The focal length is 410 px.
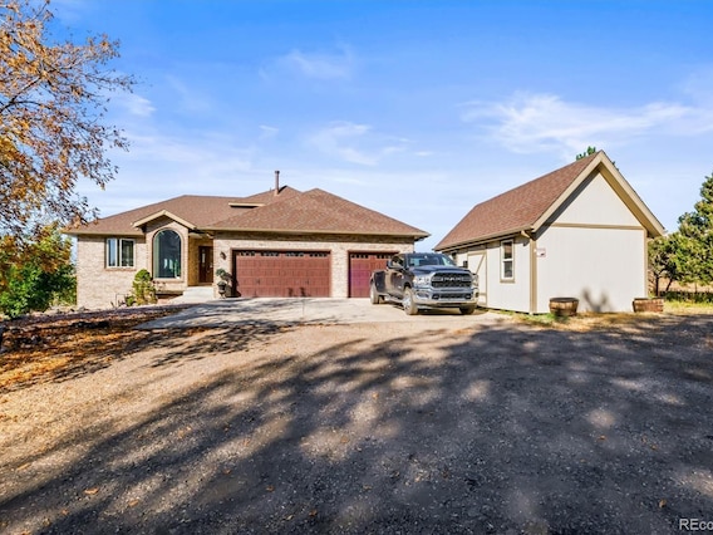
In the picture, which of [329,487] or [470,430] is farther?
[470,430]

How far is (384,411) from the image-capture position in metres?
4.83

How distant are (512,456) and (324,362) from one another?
385 cm

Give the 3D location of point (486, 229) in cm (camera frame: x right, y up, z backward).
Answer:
(575, 170, -1797)

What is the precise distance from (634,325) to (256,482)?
11576mm

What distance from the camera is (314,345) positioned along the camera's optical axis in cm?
826

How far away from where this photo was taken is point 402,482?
3.29m

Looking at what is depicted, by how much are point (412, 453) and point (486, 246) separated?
15.1 meters

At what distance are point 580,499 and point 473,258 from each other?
16417mm

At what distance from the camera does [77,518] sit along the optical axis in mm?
2944

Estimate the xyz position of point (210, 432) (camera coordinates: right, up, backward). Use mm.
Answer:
(-1547, -1746, -4310)

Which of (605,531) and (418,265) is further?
(418,265)

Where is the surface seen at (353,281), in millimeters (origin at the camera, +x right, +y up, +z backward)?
(-168, -760, -21470)

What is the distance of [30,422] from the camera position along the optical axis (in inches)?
189

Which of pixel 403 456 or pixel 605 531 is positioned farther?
pixel 403 456

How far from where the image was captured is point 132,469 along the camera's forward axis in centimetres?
362

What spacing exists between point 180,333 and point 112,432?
5.95 meters

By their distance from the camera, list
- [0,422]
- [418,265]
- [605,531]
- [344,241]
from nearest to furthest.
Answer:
[605,531]
[0,422]
[418,265]
[344,241]

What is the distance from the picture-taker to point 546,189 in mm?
16251

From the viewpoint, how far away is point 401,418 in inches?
181

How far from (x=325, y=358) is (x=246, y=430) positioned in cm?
296

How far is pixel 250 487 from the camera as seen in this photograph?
3251 mm

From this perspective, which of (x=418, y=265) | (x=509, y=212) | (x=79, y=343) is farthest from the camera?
(x=509, y=212)
